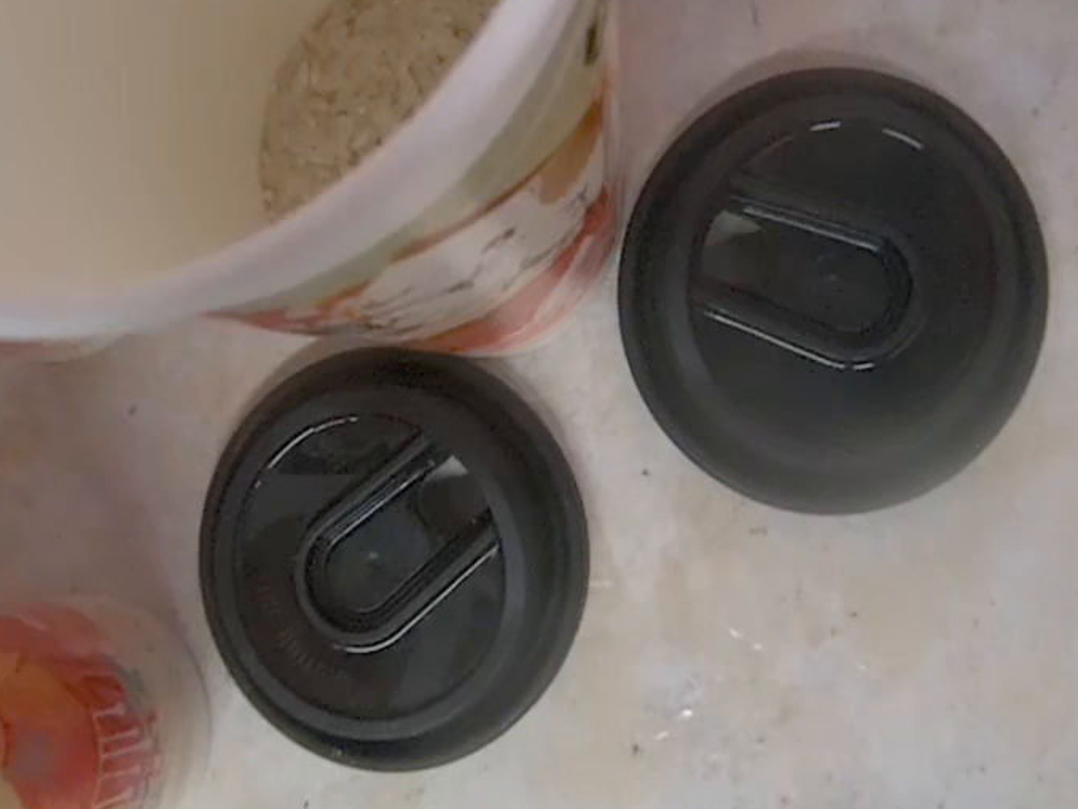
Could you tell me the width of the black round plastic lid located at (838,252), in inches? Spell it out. three inches
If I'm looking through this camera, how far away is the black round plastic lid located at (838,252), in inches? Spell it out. nine inches
